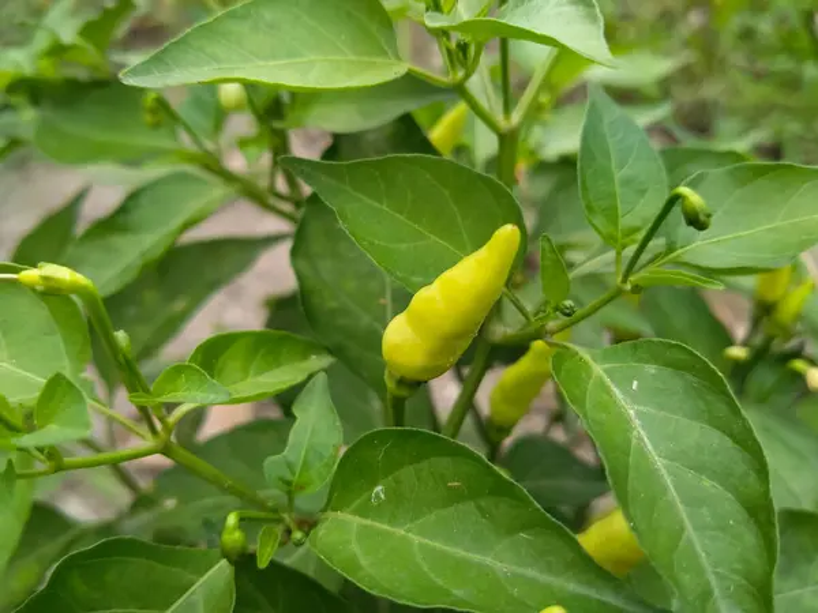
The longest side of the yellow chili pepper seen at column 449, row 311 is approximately 3.7 cm.
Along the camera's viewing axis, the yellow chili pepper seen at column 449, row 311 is 24.9 cm out.
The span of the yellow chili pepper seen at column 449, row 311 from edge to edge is 1.4 cm.
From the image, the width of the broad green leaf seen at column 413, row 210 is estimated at 2.6 cm.
